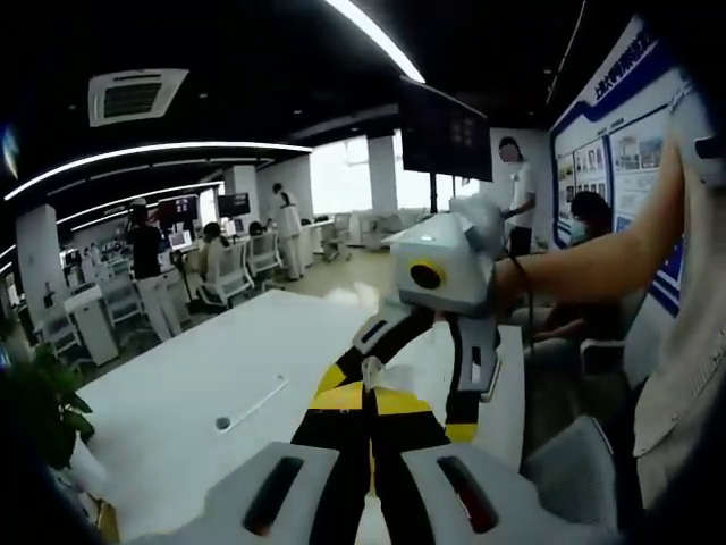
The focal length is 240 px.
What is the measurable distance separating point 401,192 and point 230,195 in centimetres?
337.7

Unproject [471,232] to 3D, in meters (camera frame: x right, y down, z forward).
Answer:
(0.070, -0.027, 0.151)

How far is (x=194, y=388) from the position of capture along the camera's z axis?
19.48 inches

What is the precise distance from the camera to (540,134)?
3.091 metres

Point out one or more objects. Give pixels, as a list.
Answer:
- wall poster (618, 170)

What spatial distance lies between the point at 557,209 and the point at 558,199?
0.194 meters

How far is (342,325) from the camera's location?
2.790 feet

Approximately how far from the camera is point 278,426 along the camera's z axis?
0.419m

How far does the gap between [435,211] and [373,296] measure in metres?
2.135

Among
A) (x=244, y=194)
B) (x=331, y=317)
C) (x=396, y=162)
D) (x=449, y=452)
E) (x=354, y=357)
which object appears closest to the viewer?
(x=449, y=452)

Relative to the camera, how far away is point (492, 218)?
15.1cm

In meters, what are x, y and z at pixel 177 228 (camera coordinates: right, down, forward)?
(-2.639, -0.606, 2.521)

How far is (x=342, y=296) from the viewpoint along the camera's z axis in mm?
3109

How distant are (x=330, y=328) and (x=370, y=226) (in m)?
4.492

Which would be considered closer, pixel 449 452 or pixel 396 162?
pixel 449 452

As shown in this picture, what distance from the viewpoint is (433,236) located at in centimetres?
15.2

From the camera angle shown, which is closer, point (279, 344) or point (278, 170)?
point (279, 344)

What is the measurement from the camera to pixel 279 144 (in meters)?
4.493
